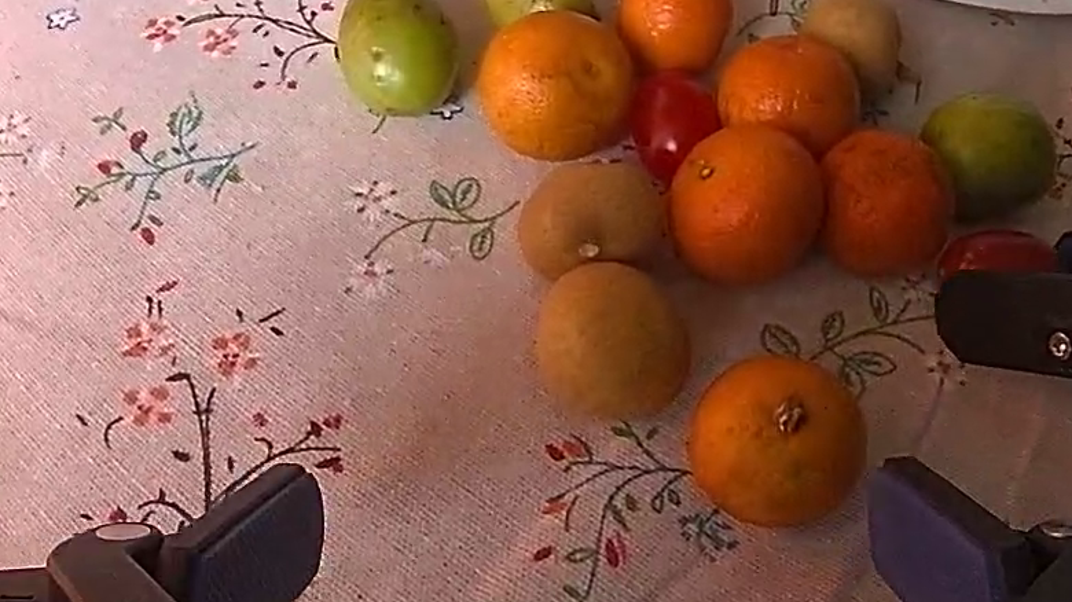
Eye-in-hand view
To approach the kiwi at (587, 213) from the side facing the orange at (778, 430), do I come in from the right or left, in the camera view?
right
Spin the picture a full turn in its own plane. Which side of the kiwi is the orange at (778, 430) on then, left or right?
right
